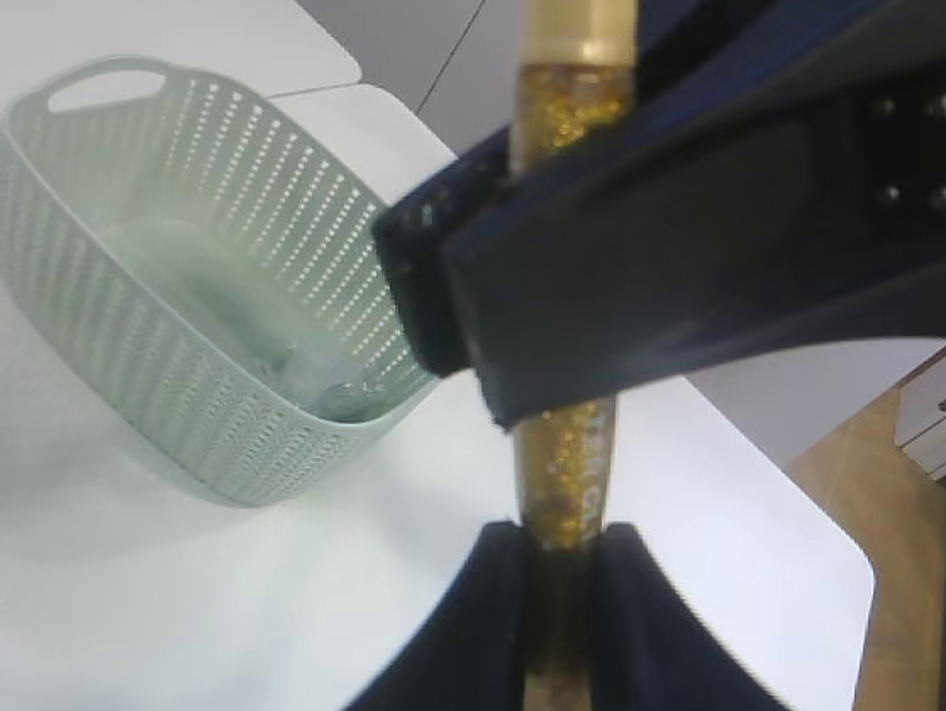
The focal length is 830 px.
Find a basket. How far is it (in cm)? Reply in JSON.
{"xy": [187, 245], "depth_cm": 48.6}
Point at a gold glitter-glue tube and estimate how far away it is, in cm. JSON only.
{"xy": [573, 83], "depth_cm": 8.5}
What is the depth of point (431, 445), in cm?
49.7
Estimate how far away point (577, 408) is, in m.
0.11
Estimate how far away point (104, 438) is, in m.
0.38
